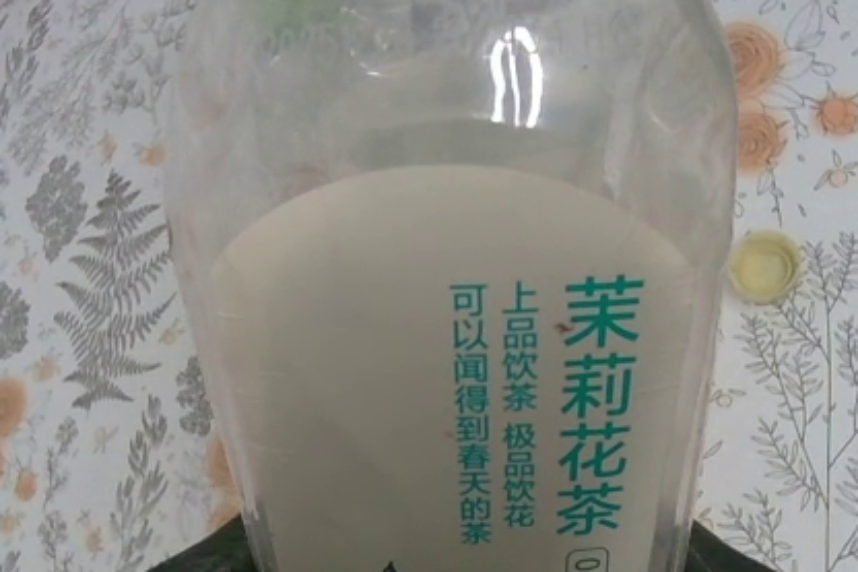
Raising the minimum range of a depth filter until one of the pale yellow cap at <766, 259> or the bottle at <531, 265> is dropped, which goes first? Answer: the bottle
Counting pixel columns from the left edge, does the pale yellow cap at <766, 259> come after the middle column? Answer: yes
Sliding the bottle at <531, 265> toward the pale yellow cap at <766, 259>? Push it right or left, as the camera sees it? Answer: right
